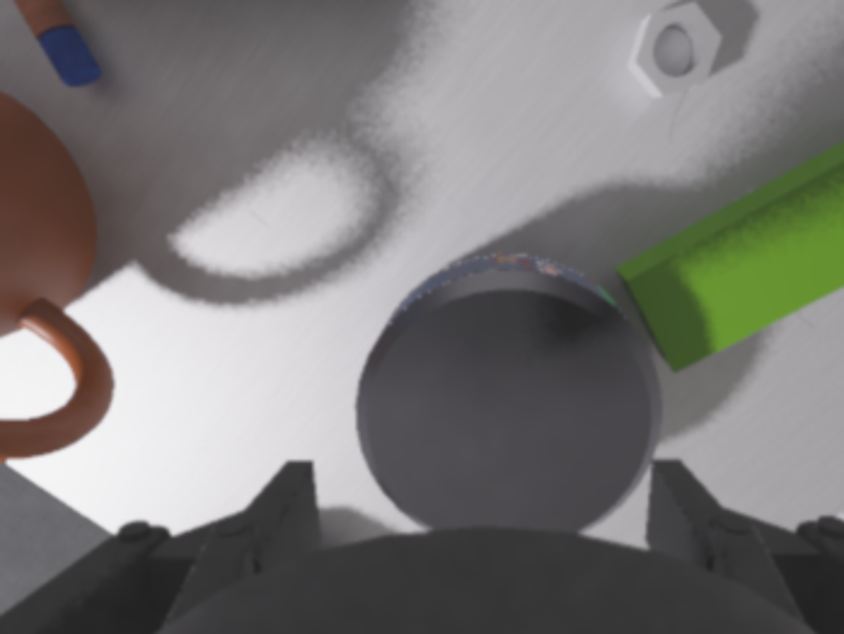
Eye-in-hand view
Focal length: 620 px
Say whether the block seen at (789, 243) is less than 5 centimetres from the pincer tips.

No

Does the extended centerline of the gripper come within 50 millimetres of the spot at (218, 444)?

No

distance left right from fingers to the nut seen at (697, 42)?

Right: 5.6 centimetres

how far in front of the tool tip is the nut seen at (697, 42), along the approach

6.8 centimetres

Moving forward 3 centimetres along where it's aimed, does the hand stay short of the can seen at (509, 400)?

Yes

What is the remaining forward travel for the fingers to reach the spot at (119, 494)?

8.0 centimetres

